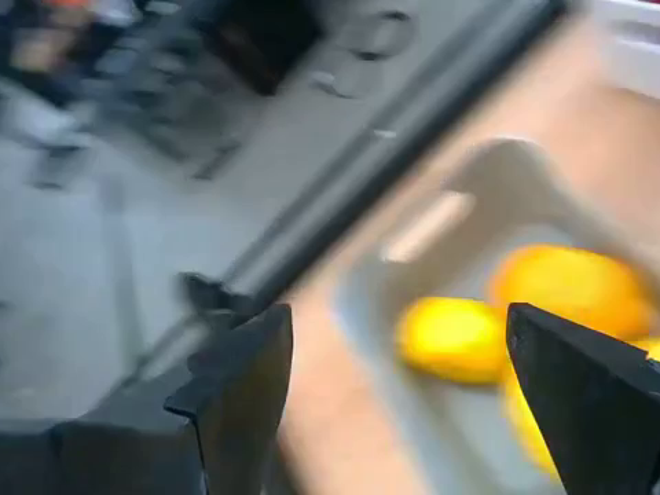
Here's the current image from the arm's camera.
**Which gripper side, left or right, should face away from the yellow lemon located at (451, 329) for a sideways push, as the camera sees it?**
left

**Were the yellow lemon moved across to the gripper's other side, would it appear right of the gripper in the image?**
no

